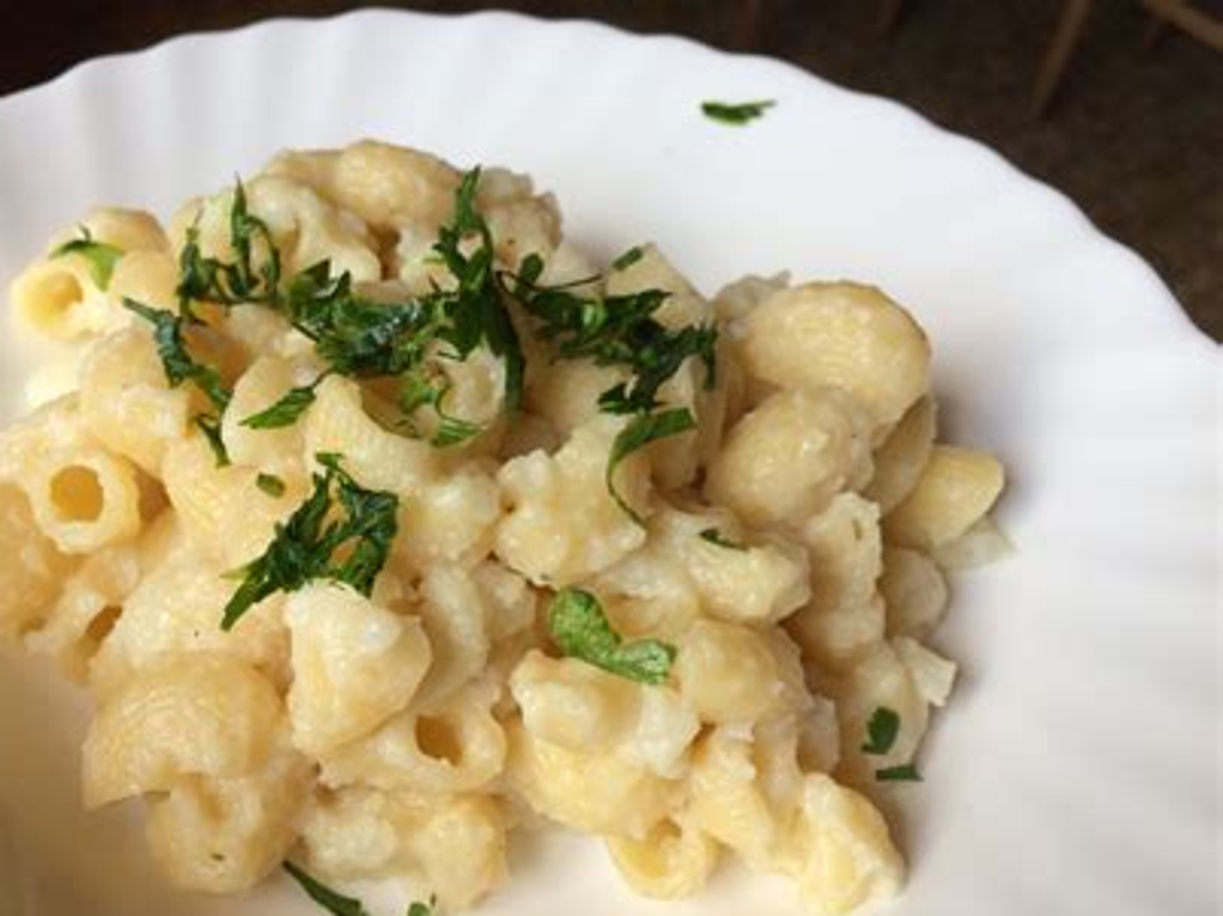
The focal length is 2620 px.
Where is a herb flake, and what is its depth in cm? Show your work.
Pixel: (320, 543)
Edge pixels: (223, 616), (387, 491)
Span in the image = √((387 - 223)² + (616 - 491)²) = 206 px
Real span ≈ 3.0 cm
Distance from the camera = focal length · real span / span in the image = 2620 · 3.0 / 206 = 38.2 cm
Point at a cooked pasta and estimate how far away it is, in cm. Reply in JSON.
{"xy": [473, 537], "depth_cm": 38.0}
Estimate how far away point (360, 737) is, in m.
0.382
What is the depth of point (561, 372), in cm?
40.0
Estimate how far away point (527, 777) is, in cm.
39.2
